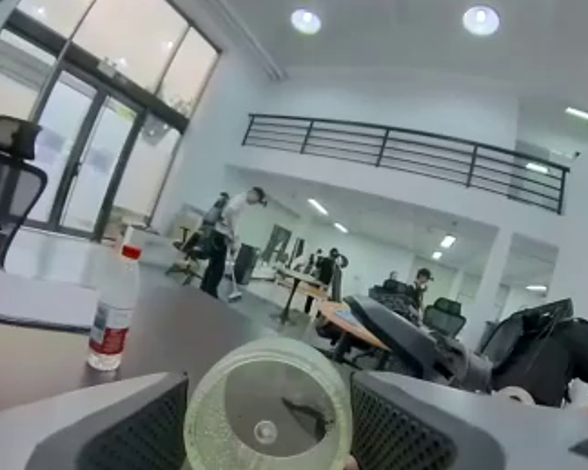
**Question:** Quick one: depth of pixel (100,211)? No need to be exact.
**Answer:** 3.7m.

**Question:** Quick one: depth of pixel (374,249)? No need to be exact.
**Answer:** 5.9m.

**Question:** Quick one: depth of pixel (173,102)? No need to be exact.
**Answer:** 4.2m.

**Question:** Quick one: depth of pixel (465,307)? No need to be exact.
**Answer:** 4.7m.

**Question:** Quick one: depth of pixel (68,371)? No need to be exact.
**Answer:** 0.3m.

